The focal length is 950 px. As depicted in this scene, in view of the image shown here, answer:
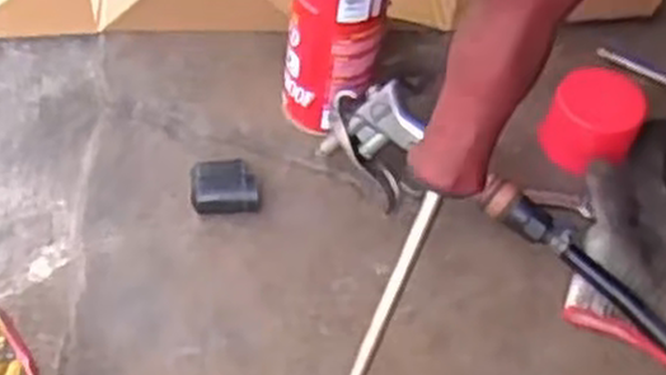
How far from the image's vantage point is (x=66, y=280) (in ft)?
2.040

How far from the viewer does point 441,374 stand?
602 mm

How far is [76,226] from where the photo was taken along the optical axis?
0.660 m

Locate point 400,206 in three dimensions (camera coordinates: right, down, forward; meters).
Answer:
(0.049, 0.014, 0.687)

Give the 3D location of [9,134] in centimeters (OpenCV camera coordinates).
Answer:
(-24.7, -4.1, 71.5)

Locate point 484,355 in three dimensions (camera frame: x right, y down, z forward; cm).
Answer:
(9.8, 10.8, 61.6)

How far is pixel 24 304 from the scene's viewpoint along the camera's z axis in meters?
0.609

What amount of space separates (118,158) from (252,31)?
0.555 ft

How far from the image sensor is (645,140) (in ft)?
2.366

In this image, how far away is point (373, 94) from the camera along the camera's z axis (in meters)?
0.652

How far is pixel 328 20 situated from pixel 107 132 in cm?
19.0

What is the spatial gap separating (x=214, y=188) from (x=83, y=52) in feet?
0.675

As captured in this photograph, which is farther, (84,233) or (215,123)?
(215,123)

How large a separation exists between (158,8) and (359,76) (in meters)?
0.178

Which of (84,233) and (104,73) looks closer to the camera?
(84,233)

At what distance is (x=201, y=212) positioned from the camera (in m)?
0.652

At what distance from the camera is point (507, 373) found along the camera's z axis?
0.612m

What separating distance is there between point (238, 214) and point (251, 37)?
19.0 cm

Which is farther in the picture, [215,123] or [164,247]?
[215,123]

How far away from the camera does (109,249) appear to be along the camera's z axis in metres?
0.631

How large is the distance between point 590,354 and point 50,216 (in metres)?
0.381
